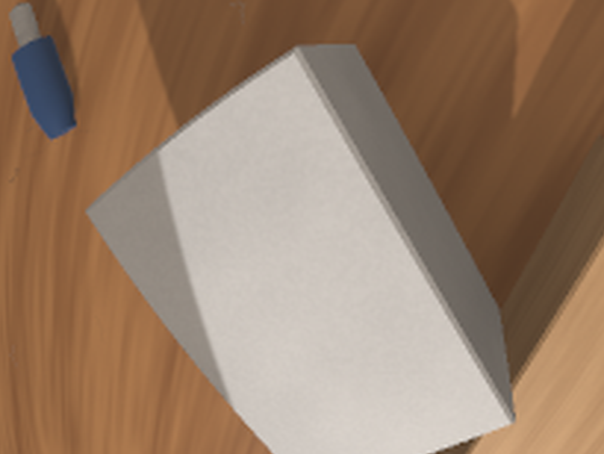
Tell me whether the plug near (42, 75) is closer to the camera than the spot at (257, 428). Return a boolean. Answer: false
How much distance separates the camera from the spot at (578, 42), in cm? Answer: 8.1 cm
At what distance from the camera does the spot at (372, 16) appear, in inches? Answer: 3.6 in
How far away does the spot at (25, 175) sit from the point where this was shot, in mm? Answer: 125 mm
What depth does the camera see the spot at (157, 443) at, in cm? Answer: 14.7 cm
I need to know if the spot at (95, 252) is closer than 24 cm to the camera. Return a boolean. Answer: true
